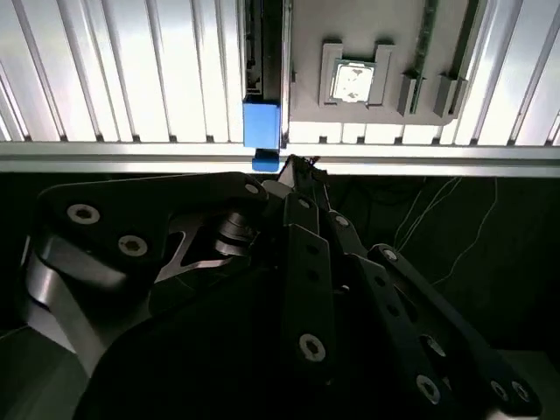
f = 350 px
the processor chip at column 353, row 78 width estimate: 0.035 m
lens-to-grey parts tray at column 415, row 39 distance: 0.304 m
